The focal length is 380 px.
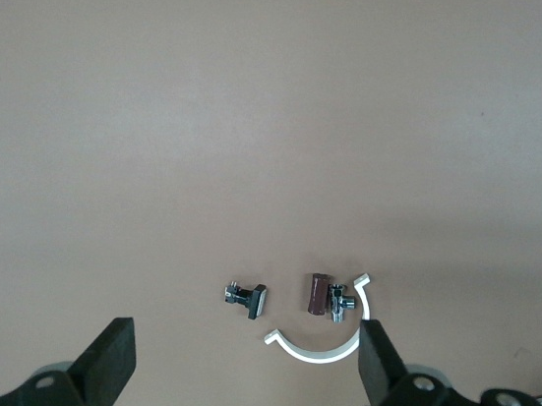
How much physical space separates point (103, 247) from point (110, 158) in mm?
154

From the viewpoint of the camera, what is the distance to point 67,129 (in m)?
0.644

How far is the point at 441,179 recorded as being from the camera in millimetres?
595

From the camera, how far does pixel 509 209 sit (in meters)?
0.589

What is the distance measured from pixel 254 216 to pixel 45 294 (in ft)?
1.327

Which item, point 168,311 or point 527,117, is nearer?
point 527,117

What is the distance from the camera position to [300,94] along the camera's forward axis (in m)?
0.602

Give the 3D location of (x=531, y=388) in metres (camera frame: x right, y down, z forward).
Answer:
(0.419, 0.299, 0.614)

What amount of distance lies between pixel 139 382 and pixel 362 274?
1.437 ft

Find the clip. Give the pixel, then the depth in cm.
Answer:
(322, 356), 62.7 cm

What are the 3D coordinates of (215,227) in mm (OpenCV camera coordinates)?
(-92, 41, 637)

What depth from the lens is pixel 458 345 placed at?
0.618 meters

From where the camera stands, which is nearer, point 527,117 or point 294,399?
point 527,117

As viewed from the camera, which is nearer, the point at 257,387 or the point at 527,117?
the point at 527,117

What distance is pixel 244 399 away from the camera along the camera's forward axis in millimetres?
663

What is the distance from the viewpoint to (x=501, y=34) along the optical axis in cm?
56.5

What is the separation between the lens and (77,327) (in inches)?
26.77

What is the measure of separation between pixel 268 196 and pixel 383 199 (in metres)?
0.184
